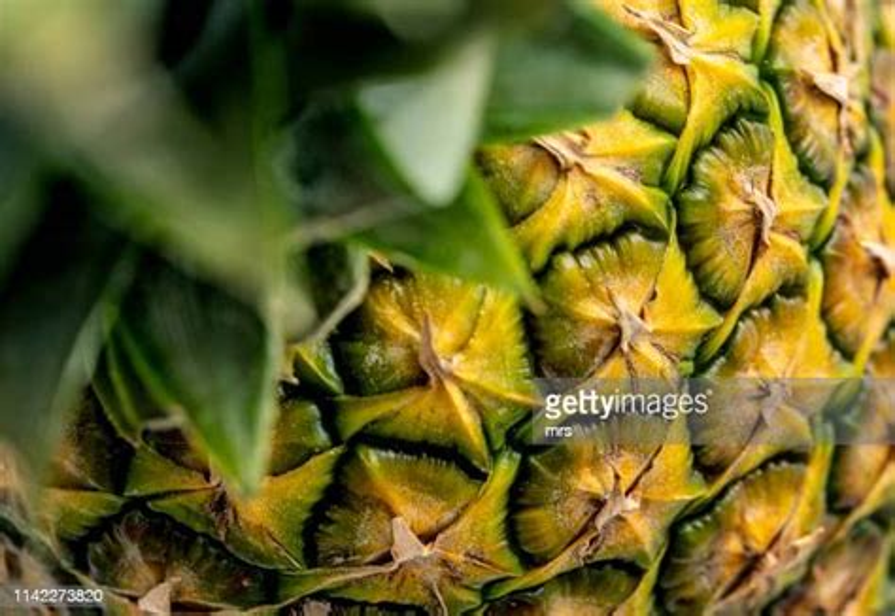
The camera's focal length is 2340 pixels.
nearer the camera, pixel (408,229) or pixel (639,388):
pixel (408,229)
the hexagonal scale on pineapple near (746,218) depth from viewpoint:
0.28 metres
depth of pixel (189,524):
0.27 metres
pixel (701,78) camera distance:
0.27 metres
